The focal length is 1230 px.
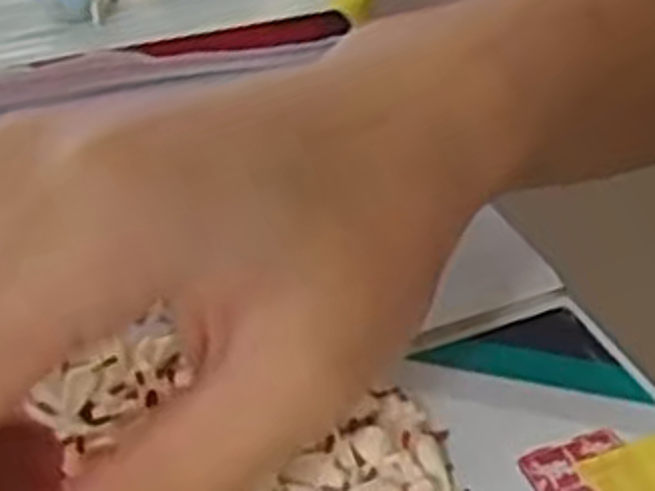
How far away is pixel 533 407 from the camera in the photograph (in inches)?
10.23

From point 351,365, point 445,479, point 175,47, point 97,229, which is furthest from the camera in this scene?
point 175,47

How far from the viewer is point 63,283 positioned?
16.5 cm

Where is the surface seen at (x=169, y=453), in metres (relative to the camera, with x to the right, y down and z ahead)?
(-0.023, 0.031, 0.186)

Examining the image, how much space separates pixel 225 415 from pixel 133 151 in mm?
43

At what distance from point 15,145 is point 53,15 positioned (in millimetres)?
239

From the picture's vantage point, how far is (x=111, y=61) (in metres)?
0.364

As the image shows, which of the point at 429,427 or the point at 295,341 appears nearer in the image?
the point at 295,341

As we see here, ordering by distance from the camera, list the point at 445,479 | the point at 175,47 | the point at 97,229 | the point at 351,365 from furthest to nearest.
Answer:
the point at 175,47 > the point at 445,479 > the point at 351,365 > the point at 97,229

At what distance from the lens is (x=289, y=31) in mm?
378

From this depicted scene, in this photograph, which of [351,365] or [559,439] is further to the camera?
[559,439]

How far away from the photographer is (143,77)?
0.370 metres

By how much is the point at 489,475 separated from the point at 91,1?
0.765 feet

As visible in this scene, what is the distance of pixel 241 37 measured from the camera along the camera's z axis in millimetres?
375

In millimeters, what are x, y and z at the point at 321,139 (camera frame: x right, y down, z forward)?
(-1, -17, 196)

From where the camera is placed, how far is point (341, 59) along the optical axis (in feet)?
0.755

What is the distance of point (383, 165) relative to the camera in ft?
0.654

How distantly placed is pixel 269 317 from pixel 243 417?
0.016 meters

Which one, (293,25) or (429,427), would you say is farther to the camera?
(293,25)

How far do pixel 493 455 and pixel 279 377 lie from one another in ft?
0.250

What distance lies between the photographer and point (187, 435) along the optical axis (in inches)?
7.36

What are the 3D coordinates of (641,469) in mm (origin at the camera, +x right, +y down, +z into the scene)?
(62, 44, 241)
